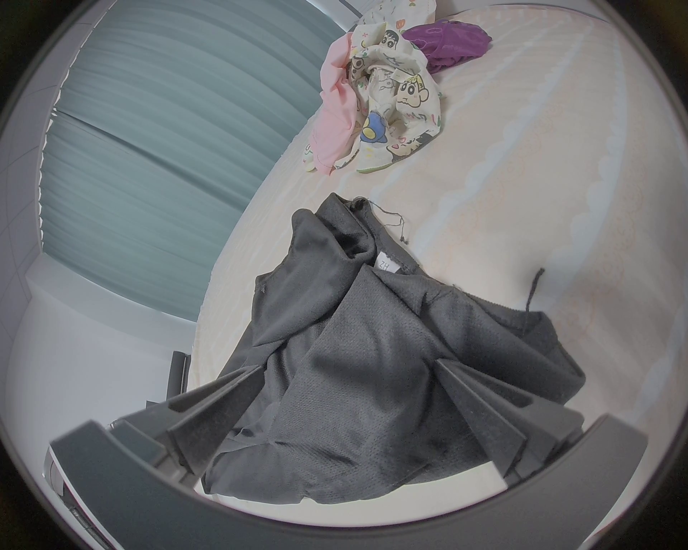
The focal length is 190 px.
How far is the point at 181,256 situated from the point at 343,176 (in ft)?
6.648

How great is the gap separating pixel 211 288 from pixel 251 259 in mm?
732

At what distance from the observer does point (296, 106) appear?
3.406 feet

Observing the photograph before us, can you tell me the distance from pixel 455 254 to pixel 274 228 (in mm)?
354

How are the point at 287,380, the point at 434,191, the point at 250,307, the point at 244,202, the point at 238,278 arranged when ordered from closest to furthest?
1. the point at 434,191
2. the point at 287,380
3. the point at 250,307
4. the point at 238,278
5. the point at 244,202

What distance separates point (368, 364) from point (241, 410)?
6.9cm

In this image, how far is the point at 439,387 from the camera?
0.251ft

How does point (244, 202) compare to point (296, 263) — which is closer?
point (296, 263)

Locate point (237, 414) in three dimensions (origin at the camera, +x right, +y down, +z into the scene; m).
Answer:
(-0.047, 0.062, 0.064)

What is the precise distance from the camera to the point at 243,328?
0.296 m

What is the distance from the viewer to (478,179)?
101 mm

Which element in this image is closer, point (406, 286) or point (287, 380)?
point (406, 286)

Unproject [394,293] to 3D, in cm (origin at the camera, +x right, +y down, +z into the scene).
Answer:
(3.0, 1.1, 10.7)

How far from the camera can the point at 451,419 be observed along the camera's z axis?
6.4 cm

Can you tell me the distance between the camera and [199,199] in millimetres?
1220

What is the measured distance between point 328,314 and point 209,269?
82.25 inches

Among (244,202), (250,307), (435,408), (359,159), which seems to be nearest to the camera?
(435,408)

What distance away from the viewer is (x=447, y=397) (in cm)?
7.1

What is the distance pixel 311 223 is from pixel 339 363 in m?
0.119

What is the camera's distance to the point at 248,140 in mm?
1086

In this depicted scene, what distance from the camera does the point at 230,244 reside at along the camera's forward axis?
36.27 inches

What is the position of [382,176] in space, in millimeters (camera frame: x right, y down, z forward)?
(40, -101, 175)

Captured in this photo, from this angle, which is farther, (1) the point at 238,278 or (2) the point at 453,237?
(1) the point at 238,278
